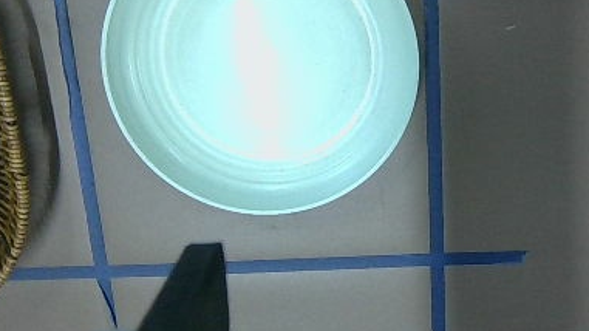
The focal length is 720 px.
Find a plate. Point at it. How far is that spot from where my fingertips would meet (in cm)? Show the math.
Where the fingertips would meet: pixel (441, 262), depth ≈ 15.9 cm
Plate: pixel (262, 47), depth ≈ 46.5 cm
Forward = object depth - fingertip depth = 46.5 - 15.9 = 30.6 cm
Right of the fingertips ≈ -9.3 cm
Down from the fingertips ≈ -6.4 cm
Total distance = sqrt(forward^2 + right^2 + down^2) = sqrt(30.6^2 + (-9.3)^2 + (-6.4)^2) = 32.6 cm
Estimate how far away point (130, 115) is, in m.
0.462
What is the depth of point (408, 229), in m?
0.506
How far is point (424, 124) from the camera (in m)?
0.486
